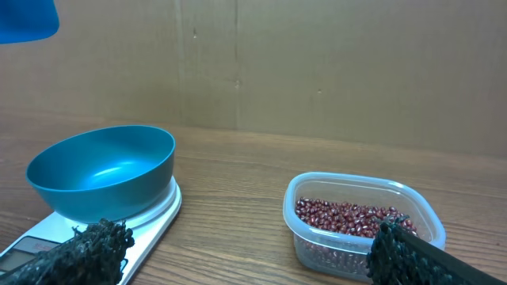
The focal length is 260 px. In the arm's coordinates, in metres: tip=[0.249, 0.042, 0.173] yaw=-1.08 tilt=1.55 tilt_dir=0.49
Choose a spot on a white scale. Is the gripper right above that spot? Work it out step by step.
White scale: at (51, 232)
Going straight down, the gripper lands: below the picture
Error right in the picture: about -0.237 m
Error up in the picture: about 0.155 m
Picture right, in the arm's axes = (cos(yaw), sin(yaw)) = (cos(-1.08), sin(-1.08)) = (0.471, -0.882)
Picture up, in the arm's axes = (-sin(yaw), cos(yaw)) = (0.882, 0.471)
Move = error right * picture right + error up * picture up = -0.237 * (0.471, -0.882) + 0.155 * (0.882, 0.471) = (0.025, 0.282) m
Goal = tip + move = (0.249, 0.042) + (0.025, 0.282) = (0.274, 0.324) m
Distance to move = sqrt(0.025^2 + 0.282^2) = 0.283 m
Lined up (within 0.02 m)? 0.283 >= 0.02, so no
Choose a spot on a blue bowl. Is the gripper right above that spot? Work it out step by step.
Blue bowl: at (99, 175)
Going straight down, the gripper lands: below the picture
Error right in the picture: about -0.222 m
Error up in the picture: about 0.244 m
Picture right, in the arm's axes = (cos(yaw), sin(yaw)) = (cos(-1.08), sin(-1.08)) = (0.471, -0.882)
Picture up, in the arm's axes = (-sin(yaw), cos(yaw)) = (0.882, 0.471)
Move = error right * picture right + error up * picture up = -0.222 * (0.471, -0.882) + 0.244 * (0.882, 0.471) = (0.111, 0.311) m
Goal = tip + move = (0.249, 0.042) + (0.111, 0.311) = (0.360, 0.353) m
Distance to move = sqrt(0.111^2 + 0.311^2) = 0.330 m
Lined up (within 0.02 m)? 0.330 >= 0.02, so no
